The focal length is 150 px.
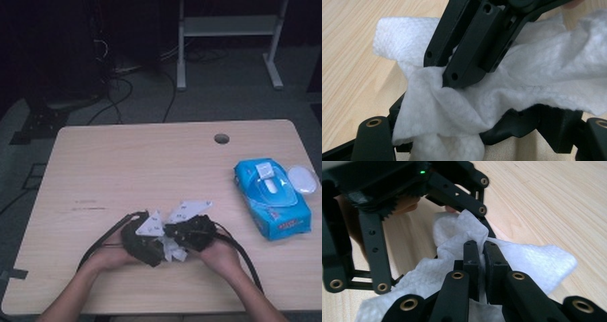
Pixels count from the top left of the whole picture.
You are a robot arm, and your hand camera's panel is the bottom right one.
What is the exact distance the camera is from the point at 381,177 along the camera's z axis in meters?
0.076

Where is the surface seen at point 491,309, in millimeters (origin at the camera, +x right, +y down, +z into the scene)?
(16, 39, 84)

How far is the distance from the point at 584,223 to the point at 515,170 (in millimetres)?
138

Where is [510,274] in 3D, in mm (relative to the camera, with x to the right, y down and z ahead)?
(21, 15, 67)

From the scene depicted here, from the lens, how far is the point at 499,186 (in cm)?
22.9

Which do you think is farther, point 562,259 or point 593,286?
point 593,286

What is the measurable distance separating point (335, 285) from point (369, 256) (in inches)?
0.80

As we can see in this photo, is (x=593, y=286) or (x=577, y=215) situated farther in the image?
(x=577, y=215)

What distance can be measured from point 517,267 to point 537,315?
0.042 metres

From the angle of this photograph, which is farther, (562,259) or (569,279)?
(569,279)

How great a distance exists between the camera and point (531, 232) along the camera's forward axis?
183mm

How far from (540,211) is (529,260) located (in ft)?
0.476

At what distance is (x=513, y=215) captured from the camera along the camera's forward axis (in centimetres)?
19.7

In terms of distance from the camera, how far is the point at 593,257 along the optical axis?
168mm

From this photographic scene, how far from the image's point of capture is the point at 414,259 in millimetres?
155

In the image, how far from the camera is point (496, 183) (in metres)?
0.233

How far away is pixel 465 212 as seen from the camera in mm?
101
